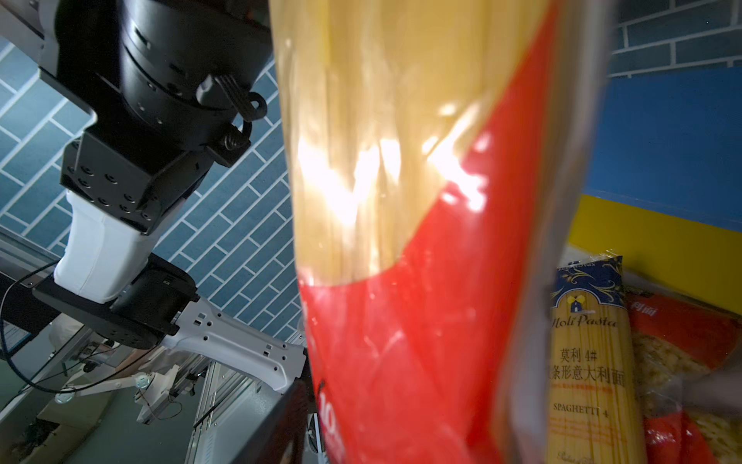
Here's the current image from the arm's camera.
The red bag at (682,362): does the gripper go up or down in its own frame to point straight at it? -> down
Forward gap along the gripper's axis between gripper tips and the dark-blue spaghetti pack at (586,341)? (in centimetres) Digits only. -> 14.3
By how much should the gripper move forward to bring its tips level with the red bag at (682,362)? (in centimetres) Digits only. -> 11.0
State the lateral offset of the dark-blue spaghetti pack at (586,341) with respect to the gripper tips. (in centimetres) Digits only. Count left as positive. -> -22.8
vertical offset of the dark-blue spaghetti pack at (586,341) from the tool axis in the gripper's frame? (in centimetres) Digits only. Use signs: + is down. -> 12.9
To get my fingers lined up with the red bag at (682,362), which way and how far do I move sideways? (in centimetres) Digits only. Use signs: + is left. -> -29.5
